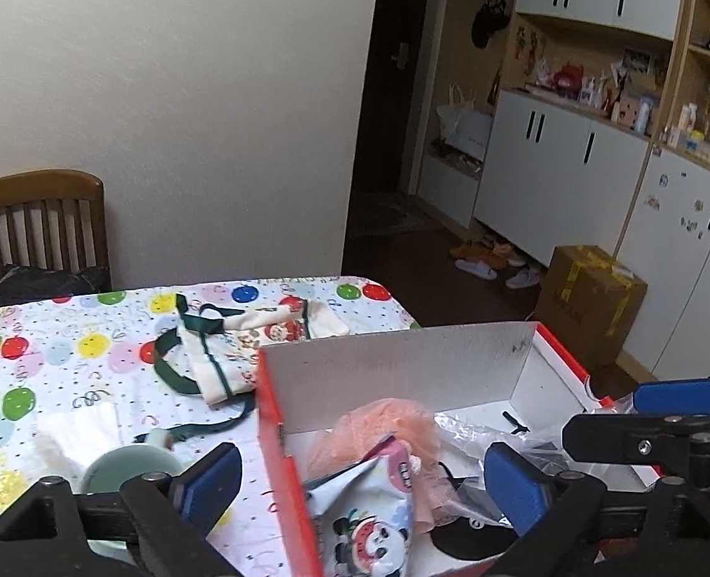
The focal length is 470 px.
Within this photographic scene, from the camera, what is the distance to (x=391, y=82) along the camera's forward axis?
2.785m

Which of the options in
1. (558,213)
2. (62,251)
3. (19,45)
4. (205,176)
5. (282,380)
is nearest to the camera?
(282,380)

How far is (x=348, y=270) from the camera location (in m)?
2.215

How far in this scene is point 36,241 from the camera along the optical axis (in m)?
1.014

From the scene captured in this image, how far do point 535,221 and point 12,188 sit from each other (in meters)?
2.123

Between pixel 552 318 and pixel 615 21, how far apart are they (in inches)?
52.27

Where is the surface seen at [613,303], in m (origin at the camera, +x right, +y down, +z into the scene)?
(0.956, 0.035, 1.550)

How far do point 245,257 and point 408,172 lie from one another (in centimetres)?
199.2

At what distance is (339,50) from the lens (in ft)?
3.738

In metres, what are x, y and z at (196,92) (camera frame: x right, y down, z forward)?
(-0.391, -0.494, 1.048)

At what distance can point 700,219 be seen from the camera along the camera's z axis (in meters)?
1.365

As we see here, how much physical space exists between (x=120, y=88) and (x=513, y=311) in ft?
5.890

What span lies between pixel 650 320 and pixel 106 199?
1.922 metres

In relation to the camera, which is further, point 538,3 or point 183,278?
point 538,3

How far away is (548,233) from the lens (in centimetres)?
208.7

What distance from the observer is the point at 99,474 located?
26.7 cm

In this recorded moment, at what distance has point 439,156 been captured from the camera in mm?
2851

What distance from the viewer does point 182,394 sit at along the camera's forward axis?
1.407ft

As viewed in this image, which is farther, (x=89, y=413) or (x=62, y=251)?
(x=62, y=251)

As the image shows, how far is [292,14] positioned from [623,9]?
4.649ft

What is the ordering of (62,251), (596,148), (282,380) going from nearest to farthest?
(282,380)
(62,251)
(596,148)

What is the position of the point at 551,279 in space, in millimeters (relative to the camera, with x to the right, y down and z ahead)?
(793, -49, 1788)

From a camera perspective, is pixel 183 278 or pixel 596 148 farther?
pixel 596 148
